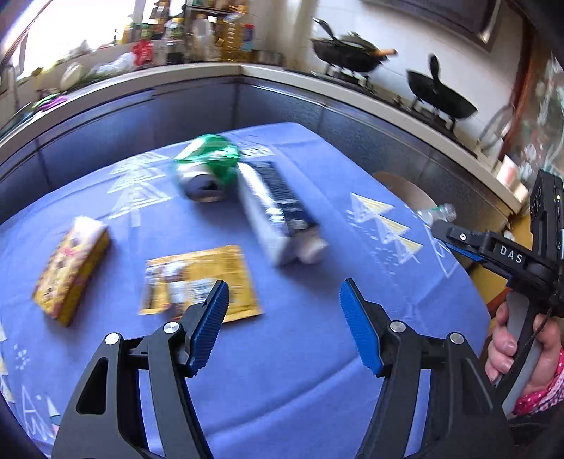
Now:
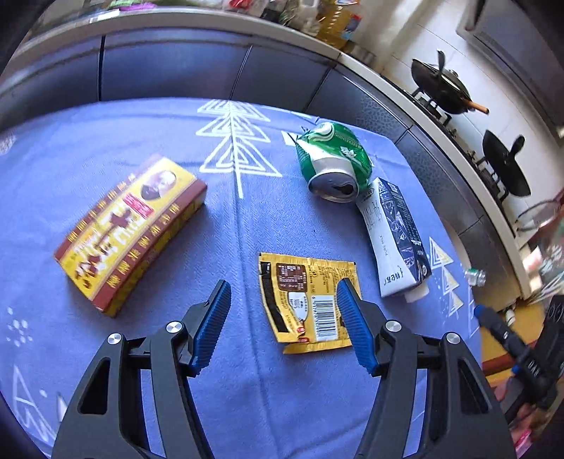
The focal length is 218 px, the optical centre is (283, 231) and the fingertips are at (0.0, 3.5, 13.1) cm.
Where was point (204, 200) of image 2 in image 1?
[110, 236]
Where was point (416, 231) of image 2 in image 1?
[288, 191]
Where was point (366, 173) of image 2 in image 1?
[229, 164]
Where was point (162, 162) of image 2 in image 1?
[79, 221]
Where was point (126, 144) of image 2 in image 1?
[64, 219]
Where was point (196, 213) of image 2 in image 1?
[109, 247]
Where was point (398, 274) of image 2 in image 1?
[273, 238]
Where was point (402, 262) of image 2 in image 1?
[268, 226]
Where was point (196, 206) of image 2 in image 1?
[106, 242]
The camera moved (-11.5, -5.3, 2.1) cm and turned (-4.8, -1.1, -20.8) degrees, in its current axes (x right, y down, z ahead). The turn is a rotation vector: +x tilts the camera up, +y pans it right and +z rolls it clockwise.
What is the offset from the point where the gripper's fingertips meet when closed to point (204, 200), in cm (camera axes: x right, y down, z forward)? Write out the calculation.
Same point in image 1: (110, 236)
Lens distortion: too large to triangulate
Depth by eye: about 17.4 cm
Right of the camera: about -6.6 cm
Down from the camera: about -2.6 cm
From the fingertips = (right, down, depth) - fingertips = (-6.6, -2.6, 17.4) - (0.0, 3.5, 13.1) = (-6.6, -6.1, 4.3) cm
Is that point where the fingertips would close? no
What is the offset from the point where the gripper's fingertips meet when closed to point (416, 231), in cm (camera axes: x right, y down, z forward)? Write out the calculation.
Same point in image 1: (288, 191)
Lens distortion: too large to triangulate
Depth by eye: about 20.2 cm
Right of the camera: about 14.2 cm
Down from the camera: about 0.0 cm
From the fingertips = (right, down, depth) - fingertips = (14.2, 0.0, 20.2) - (0.0, 3.5, 13.1) = (14.2, -3.5, 7.1) cm
Is that point where the fingertips would close? no
